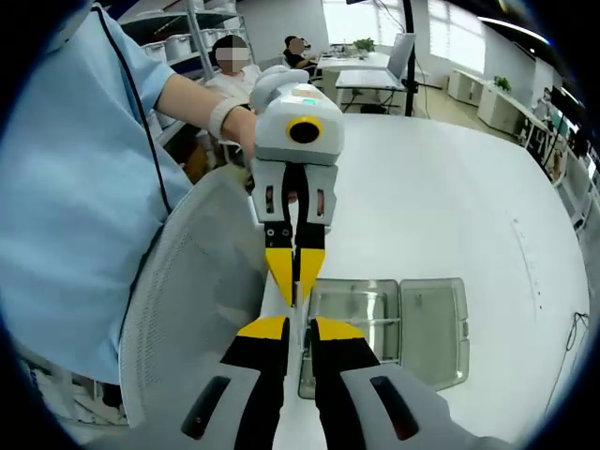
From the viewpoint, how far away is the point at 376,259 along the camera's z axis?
301mm

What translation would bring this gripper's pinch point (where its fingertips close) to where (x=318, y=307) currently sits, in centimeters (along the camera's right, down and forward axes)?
(2.2, 5.1, 14.7)

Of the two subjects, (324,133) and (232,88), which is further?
(232,88)

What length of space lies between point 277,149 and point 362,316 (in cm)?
23.8

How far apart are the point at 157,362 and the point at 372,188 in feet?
1.565

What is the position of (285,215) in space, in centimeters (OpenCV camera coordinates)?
(-1.2, -1.2, 16.4)

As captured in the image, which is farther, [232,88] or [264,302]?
[232,88]

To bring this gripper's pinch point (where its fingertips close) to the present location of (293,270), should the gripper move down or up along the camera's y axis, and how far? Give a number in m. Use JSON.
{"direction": "up", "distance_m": 0.029}

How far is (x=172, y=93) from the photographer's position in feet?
0.778

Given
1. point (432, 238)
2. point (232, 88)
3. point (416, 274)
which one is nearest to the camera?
point (416, 274)

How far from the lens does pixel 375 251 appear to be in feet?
1.012

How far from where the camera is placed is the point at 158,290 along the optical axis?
200mm

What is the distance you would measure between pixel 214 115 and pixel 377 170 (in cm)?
35.6

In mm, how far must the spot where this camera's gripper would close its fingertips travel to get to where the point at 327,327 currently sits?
36

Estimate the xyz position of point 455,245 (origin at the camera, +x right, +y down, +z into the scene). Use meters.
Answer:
(0.283, 0.029, 0.282)

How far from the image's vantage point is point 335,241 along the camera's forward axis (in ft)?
1.092

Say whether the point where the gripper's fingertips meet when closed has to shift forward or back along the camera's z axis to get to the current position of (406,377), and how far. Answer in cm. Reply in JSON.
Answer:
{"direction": "back", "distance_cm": 7.7}

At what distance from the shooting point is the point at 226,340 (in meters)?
0.285

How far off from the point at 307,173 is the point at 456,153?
55.5 cm

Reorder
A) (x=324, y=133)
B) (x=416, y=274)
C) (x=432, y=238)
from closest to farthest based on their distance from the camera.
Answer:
(x=324, y=133) < (x=416, y=274) < (x=432, y=238)

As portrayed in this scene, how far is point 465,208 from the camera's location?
319 millimetres

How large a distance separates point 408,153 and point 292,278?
1.574 feet

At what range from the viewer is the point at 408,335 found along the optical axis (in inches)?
7.92

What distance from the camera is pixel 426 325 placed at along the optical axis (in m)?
0.203

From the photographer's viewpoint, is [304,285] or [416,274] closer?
[304,285]

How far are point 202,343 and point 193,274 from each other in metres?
0.115

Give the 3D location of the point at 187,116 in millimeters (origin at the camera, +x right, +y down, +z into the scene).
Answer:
(-200, -198, 267)
